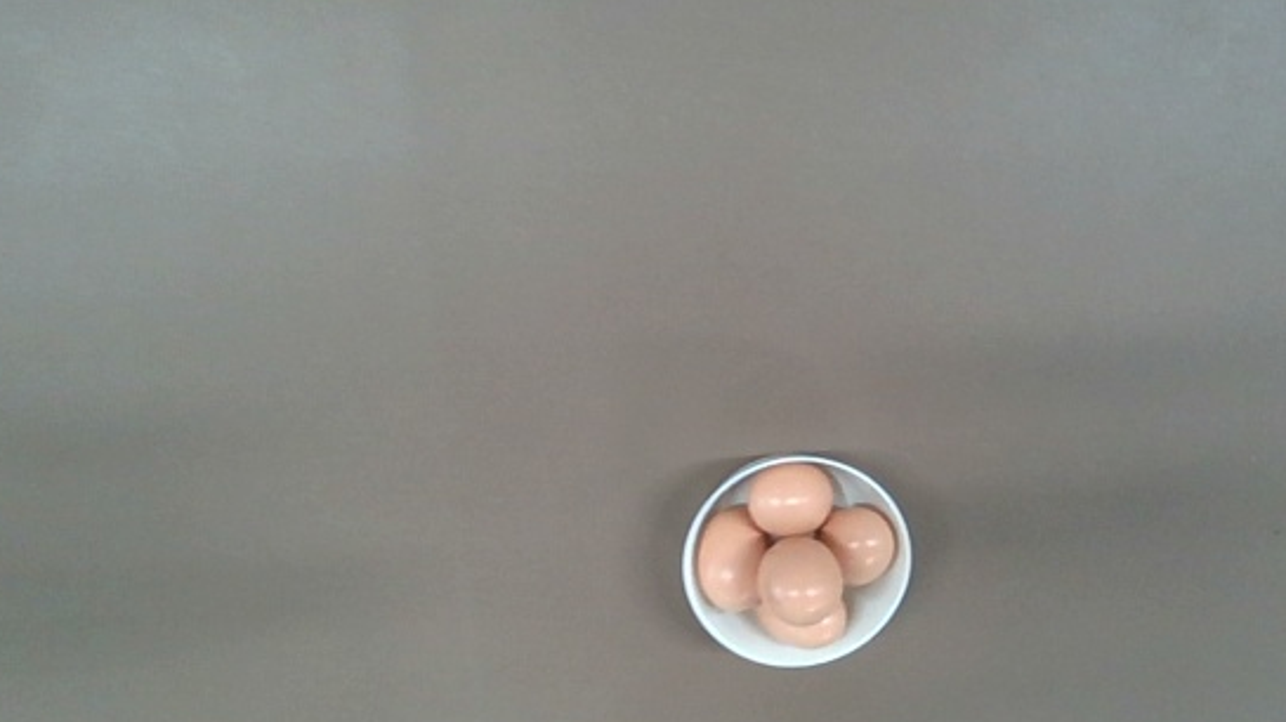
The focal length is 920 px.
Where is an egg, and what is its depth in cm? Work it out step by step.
Position in the image: (857, 534)
Endpoints: (842, 508), (879, 574)
Apparent size = √((879 - 842)² + (574 - 508)²) = 76 px
Actual size ≈ 3.9 cm
Depth = focal length × actual size / apparent size = 920 × 3.9 / 76 = 47.2 cm
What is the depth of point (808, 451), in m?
0.506
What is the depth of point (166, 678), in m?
0.537
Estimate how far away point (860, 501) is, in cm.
49.9
